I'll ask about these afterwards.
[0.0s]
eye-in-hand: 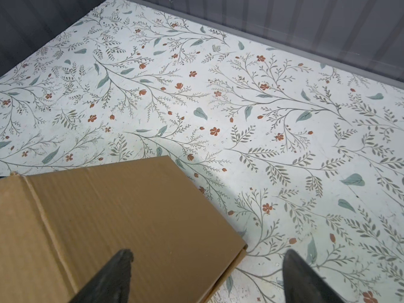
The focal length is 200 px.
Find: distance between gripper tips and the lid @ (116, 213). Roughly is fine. 11 centimeters.
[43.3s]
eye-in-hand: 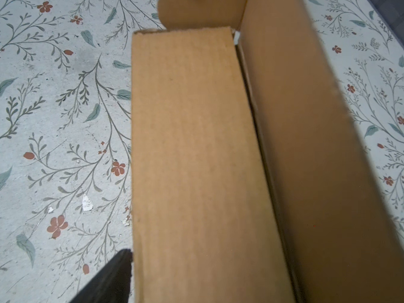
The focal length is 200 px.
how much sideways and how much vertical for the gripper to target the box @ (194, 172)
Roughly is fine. 0 centimeters left, then 5 centimeters up.
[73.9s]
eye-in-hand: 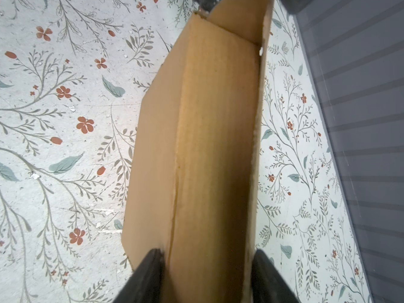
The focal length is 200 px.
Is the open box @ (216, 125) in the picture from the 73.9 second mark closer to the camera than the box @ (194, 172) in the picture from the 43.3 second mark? No.
